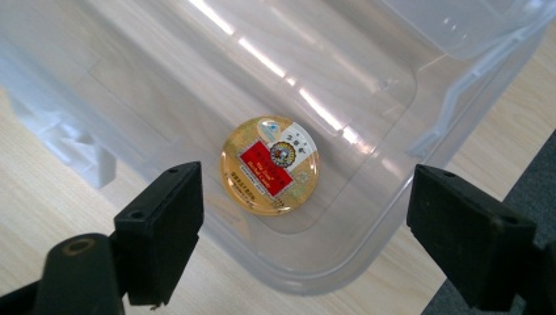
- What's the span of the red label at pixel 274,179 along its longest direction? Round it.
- Around 4 cm, longest side.
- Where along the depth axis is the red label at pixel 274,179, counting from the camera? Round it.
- It's roughly 20 cm from the lens.
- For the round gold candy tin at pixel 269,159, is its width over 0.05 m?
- Yes
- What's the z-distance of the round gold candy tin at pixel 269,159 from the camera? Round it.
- Estimated at 20 cm.
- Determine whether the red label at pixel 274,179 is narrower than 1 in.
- Yes
